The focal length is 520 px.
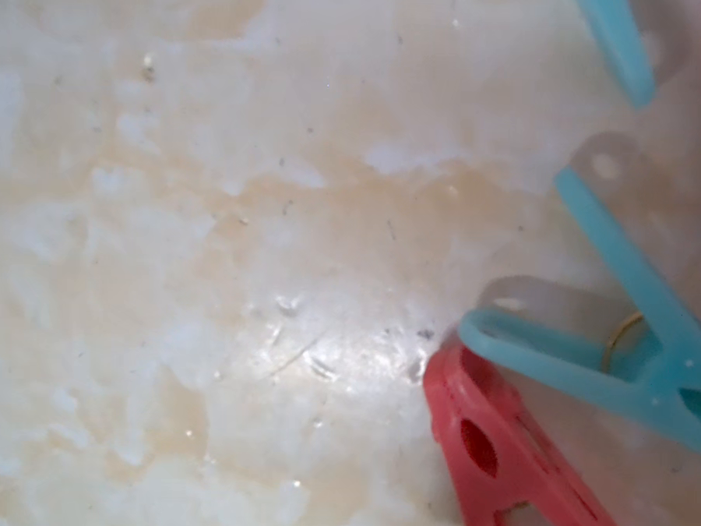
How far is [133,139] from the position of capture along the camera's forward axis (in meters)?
0.111

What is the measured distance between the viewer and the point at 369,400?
0.107 m

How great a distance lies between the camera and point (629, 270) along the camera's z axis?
76 mm

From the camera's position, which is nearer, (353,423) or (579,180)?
(579,180)

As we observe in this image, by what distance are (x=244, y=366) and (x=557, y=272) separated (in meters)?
0.067

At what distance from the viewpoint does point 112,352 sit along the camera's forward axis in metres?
0.126

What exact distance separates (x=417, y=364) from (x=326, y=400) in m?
0.022

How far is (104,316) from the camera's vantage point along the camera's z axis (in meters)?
0.124

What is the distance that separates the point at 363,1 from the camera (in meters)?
0.090

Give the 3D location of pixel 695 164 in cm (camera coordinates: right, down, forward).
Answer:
(5.5, -1.5, 7.6)

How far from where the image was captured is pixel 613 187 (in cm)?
8.1

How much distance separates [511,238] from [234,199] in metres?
0.052

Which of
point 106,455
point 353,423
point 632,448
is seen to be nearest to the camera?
point 632,448

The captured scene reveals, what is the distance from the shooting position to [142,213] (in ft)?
0.376

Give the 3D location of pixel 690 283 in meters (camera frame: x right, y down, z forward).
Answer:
(0.058, 0.003, 0.080)

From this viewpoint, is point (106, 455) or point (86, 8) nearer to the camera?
point (86, 8)

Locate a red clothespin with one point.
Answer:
(513,485)

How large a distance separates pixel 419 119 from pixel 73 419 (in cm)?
10.4
